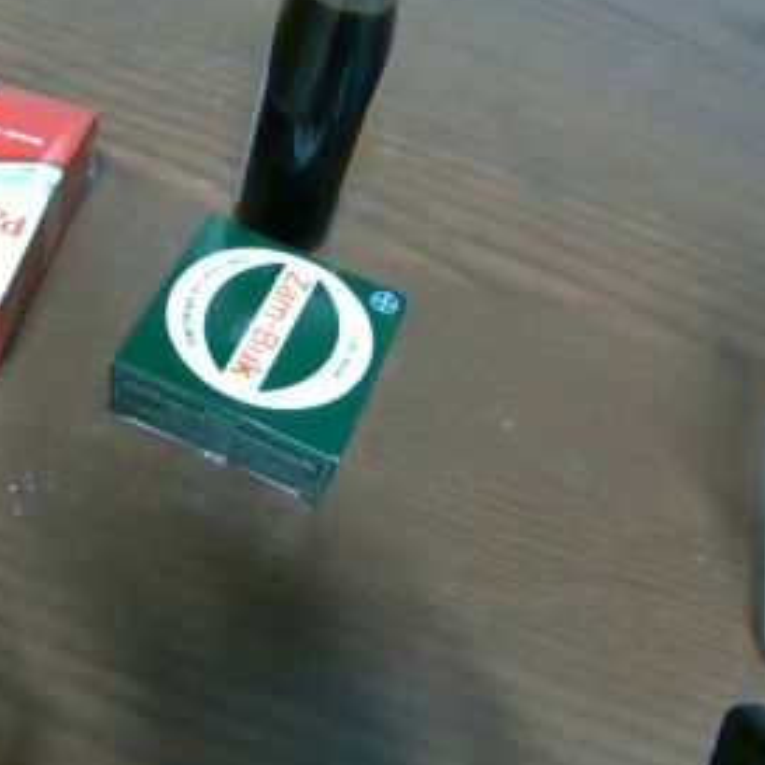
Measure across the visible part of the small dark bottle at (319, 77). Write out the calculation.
Real span ≈ 3.0 cm
Edges: (269, 63), (374, 94)
Span in the image = sqrt((374 - 269)^2 + (94 - 63)^2) = 109 px
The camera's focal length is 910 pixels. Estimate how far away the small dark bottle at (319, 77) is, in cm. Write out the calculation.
Distance = focal length * real span / span in the image = 910 * 3.0 / 109 = 25.0 cm
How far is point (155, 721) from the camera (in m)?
0.202
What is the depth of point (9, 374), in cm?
24.8
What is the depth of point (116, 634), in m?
0.212
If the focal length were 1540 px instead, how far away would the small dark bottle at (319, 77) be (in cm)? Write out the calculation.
Distance = focal length * real span / span in the image = 1540 * 3.0 / 109 = 42.4 cm
